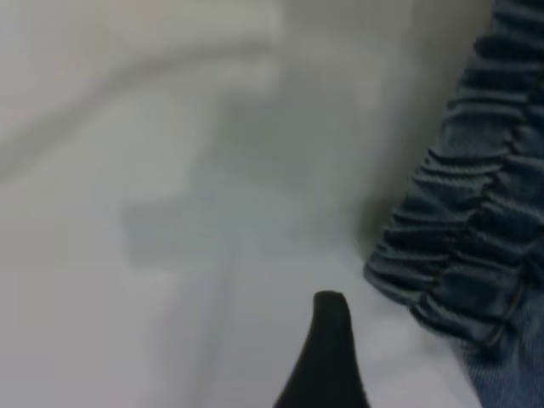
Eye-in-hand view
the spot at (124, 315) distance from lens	147 millimeters
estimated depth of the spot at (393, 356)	154 millimeters
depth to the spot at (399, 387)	157 millimeters
